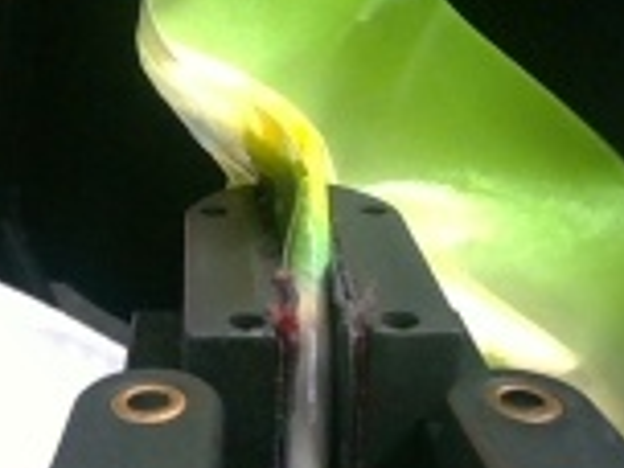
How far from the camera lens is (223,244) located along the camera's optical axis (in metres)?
0.097

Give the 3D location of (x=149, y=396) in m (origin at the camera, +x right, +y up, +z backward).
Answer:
(-0.014, -0.014, -0.074)

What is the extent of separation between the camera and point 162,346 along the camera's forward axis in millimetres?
89

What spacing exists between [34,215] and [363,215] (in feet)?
4.833

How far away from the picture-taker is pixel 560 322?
0.617 feet

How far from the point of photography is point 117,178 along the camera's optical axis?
4.597ft

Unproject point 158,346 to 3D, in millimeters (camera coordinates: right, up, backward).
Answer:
(-16, -11, -89)

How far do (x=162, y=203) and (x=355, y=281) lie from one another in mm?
1307

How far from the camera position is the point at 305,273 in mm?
91

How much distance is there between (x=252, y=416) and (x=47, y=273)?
1.502 m

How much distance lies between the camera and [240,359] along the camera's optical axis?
79 millimetres

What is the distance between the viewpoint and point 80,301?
4.872ft

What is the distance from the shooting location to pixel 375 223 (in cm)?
10.2

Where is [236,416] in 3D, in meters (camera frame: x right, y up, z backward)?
(-0.007, -0.016, -0.080)

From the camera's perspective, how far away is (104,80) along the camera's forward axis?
53.67 inches
